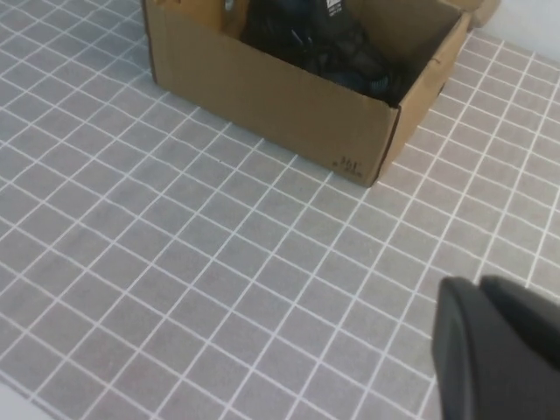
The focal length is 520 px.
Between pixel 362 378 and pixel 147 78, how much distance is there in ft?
1.530

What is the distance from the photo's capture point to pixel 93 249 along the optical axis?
0.535 metres

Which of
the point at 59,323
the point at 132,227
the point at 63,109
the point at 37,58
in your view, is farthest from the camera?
the point at 37,58

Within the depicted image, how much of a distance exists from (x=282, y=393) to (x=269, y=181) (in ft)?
0.801

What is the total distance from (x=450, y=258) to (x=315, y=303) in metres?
0.158

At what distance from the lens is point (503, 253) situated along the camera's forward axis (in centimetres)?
56.9

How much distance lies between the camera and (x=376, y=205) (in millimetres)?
598

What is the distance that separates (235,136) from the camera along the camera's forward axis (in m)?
0.647

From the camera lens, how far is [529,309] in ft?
0.311

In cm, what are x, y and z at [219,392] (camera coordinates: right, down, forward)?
(-4.6, 15.2, 45.7)

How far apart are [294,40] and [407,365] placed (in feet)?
1.386

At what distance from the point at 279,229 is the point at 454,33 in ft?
0.946

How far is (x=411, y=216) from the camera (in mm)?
591

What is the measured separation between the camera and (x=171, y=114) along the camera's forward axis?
66.1cm

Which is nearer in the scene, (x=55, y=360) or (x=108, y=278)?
(x=55, y=360)

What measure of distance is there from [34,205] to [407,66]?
494 millimetres

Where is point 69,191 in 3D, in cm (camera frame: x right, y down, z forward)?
(-22.1, -2.8, 57.7)

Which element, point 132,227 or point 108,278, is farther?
point 132,227

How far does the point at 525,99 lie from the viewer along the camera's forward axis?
72.8 cm

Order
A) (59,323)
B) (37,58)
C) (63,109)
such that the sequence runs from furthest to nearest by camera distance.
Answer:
(37,58) → (63,109) → (59,323)

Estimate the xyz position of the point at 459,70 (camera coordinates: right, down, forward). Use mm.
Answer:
(266, -208, 756)

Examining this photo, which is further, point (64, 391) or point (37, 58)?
point (37, 58)

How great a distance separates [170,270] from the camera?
0.527m
